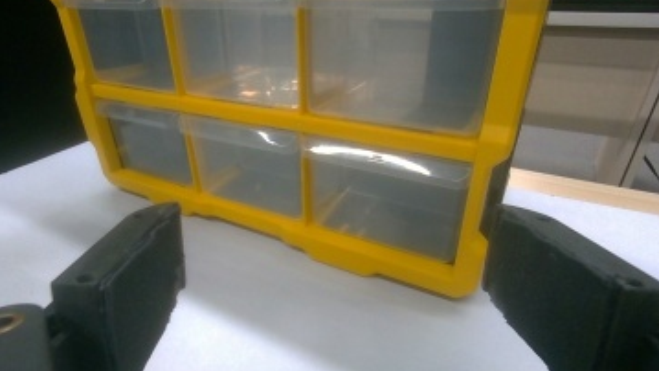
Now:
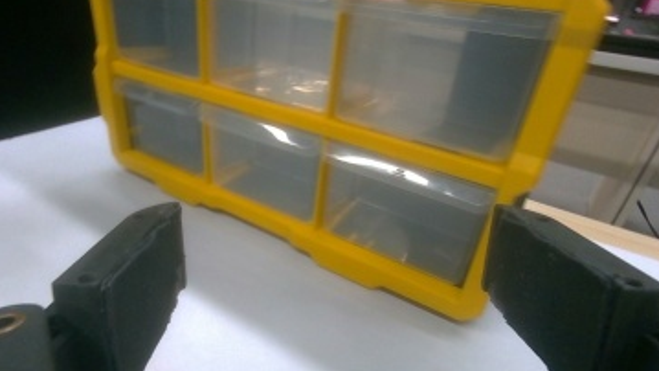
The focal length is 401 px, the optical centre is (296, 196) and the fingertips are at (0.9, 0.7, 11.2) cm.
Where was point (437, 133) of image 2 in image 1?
[415, 114]
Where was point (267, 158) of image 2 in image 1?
[252, 161]
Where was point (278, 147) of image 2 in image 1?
[260, 149]
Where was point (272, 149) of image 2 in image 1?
[255, 151]
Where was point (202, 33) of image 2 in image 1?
[172, 47]
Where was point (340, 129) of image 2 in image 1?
[315, 123]
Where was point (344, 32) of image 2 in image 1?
[305, 27]
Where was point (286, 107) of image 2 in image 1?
[261, 109]
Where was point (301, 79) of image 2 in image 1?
[279, 79]
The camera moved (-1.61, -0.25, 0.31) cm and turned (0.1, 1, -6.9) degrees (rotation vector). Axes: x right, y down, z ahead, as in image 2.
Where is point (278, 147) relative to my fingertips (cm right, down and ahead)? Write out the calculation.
Match in image 1: (260, 149)
Lens distortion: small
Corrected for the turn = (260, 149) rotated by (-0.1, -1, 6.9) degrees = (259, 145)
Disparity in x = 259 - 278 = -19 px
Pixels from centre = 259 - 296 = -37 px
Depth = (focal length × move right - pixels from centre × move ahead) / disparity = (401 × (-1.61) - (-37) × 0.31) / (-19) = (-645.61 - (-11.47)) / (-19) = -634.14 / (-19) = 33.4 cm
Right of the camera = (x - centre x) × depth / focal length = (278 - 296) × 33.4 / 401 = -1.5 cm
Down from the camera = (y - centre y) × depth / focal length = (147 - 196) × 33.4 / 401 = -4.1 cm
Offset = (right, down, depth) - fingertips = (-1.5, -4.1, 33.4) - (0.9, 0.7, 11.2) = (-2.4, -4.8, 22.2) cm
Would the fingertips close on that exact spot? no
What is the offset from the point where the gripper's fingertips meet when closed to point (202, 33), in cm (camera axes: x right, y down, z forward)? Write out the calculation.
Match in image 1: (172, 47)
Lens distortion: small
Corrected for the turn = (172, 47) rotated by (-0.1, -1, 6.9) degrees = (183, 33)
Disparity in x = 183 - 202 = -19 px
Pixels from centre = 183 - 296 = -113 px
Depth = (focal length × move right - pixels from centre × move ahead) / disparity = (401 × (-1.61) - (-113) × 0.31) / (-19) = (-645.61 - (-35.03)) / (-19) = -610.58 / (-19) = 32.1 cm
Right of the camera = (x - centre x) × depth / focal length = (202 - 296) × 32.1 / 401 = -7.5 cm
Down from the camera = (y - centre y) × depth / focal length = (33 - 196) × 32.1 / 401 = -13.0 cm
Offset = (right, down, depth) - fingertips = (-7.5, -13.0, 32.1) - (0.9, 0.7, 11.2) = (-8.4, -13.7, 20.9) cm
Would the fingertips close on that exact spot? no
